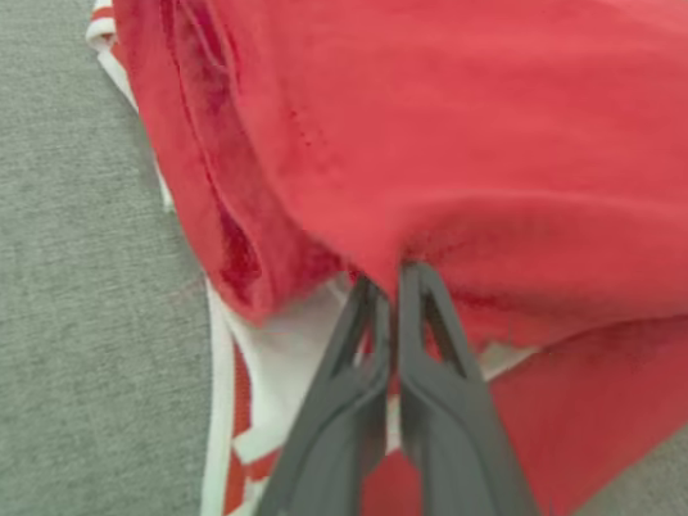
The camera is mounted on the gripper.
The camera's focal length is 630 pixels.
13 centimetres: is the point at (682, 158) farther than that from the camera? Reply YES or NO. YES
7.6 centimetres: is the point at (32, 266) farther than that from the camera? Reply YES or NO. YES
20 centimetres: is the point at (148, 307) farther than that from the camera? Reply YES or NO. NO
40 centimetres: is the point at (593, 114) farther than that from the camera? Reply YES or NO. NO
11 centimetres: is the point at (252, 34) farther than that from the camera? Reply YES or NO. YES
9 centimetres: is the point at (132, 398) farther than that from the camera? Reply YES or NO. YES
